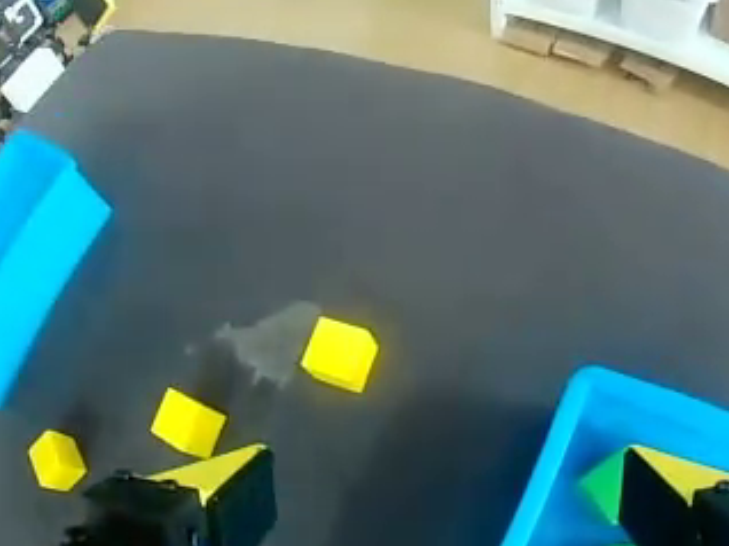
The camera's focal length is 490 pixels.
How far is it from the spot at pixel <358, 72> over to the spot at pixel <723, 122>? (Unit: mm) 1268 millimetres
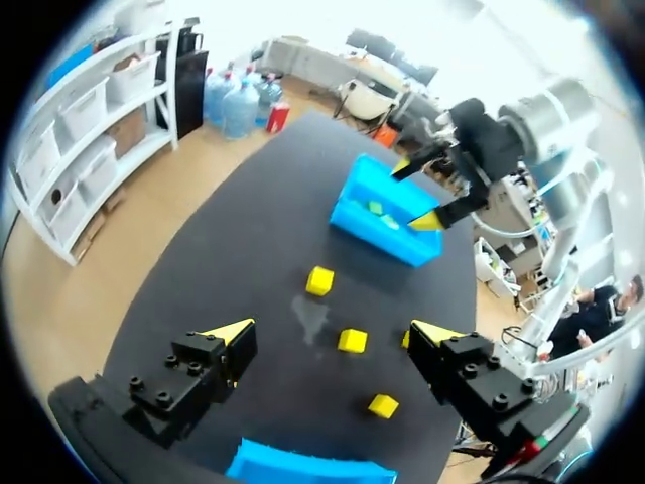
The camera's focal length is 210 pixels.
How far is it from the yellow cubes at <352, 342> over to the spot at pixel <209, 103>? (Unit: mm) 1827 millimetres
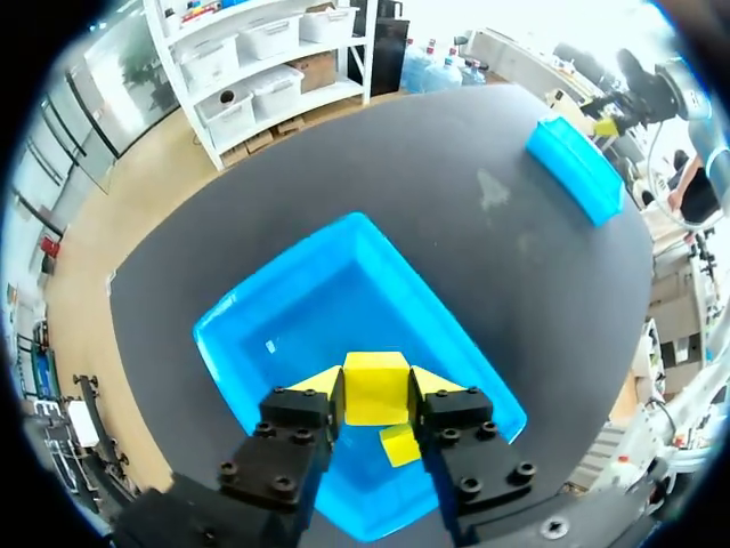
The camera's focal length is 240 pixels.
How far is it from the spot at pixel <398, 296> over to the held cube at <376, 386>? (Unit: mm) 110 millimetres
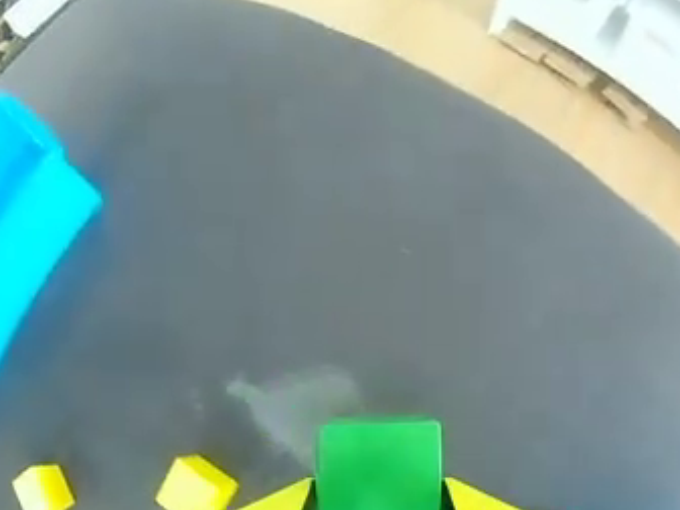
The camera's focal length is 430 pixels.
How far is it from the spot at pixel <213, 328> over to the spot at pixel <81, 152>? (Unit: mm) 217 millimetres
